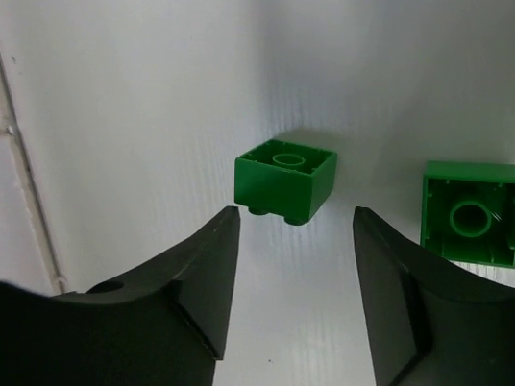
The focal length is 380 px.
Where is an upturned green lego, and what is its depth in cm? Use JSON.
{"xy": [284, 178], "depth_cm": 13.8}
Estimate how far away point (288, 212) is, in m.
0.141
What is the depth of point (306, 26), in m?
0.151
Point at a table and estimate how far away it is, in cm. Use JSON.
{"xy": [134, 70], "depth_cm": 18.6}
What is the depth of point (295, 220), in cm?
14.3
